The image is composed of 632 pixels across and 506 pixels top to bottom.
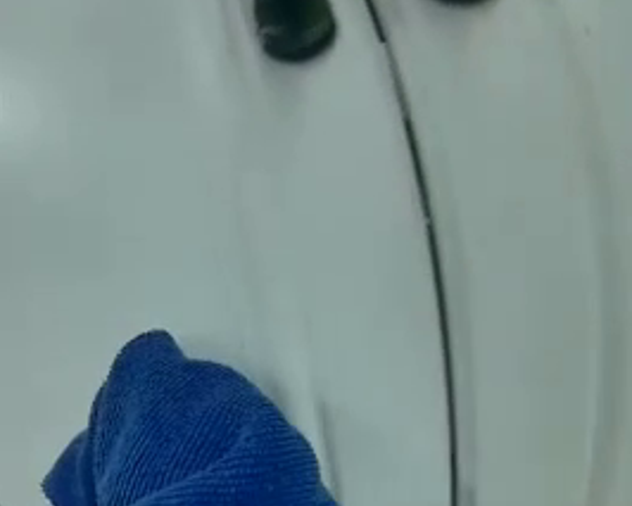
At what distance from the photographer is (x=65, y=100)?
10.2 centimetres

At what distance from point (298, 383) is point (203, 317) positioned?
0.031 m

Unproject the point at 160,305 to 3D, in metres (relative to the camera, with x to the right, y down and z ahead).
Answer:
(-0.043, 0.013, 0.094)

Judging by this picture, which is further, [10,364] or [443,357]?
[10,364]

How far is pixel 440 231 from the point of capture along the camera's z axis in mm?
77

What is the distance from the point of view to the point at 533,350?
0.072 m

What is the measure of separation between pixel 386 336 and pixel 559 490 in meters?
0.060

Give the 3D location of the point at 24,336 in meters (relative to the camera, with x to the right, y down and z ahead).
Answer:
(-0.111, 0.026, 0.109)

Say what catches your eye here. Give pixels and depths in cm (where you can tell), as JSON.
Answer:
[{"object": "blue cloth", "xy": [191, 481]}, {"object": "white door", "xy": [119, 195], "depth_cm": 9.7}]

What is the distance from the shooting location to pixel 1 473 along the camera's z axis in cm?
12.0

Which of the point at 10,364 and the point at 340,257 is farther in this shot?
the point at 10,364

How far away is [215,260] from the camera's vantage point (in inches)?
3.53

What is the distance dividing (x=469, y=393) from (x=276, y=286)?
51mm

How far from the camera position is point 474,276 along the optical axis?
7.6 cm

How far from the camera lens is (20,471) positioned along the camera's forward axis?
115 mm

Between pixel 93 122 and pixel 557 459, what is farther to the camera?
pixel 93 122

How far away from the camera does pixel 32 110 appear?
0.349 feet
